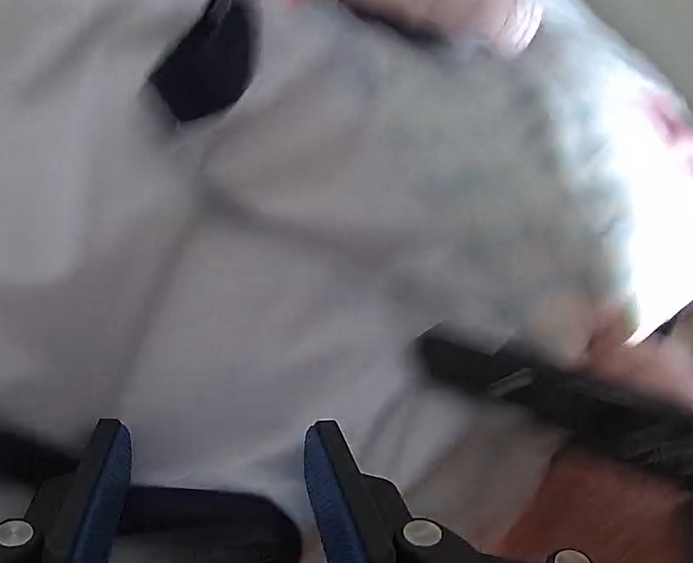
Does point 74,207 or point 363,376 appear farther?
point 363,376

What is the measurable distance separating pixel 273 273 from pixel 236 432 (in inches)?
1.98

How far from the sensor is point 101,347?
0.388 feet

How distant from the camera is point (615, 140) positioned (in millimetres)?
365

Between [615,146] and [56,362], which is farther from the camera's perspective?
[615,146]

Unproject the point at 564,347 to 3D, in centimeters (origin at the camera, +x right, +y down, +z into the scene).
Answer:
(11.0, 3.1, 24.3)

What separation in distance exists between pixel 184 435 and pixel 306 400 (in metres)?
0.039

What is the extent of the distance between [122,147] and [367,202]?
0.094 meters

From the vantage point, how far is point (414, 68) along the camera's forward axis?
297mm

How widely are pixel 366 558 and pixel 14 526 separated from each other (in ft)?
0.189

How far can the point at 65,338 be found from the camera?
4.42 inches

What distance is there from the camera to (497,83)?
34.6cm

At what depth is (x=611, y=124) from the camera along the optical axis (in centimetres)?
37.1

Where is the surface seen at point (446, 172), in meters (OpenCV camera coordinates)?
(0.052, -0.054, 0.254)

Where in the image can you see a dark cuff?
[204,67]

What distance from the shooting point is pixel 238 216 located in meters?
0.161

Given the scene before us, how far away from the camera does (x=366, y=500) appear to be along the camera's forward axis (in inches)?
3.51

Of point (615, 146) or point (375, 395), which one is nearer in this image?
point (375, 395)
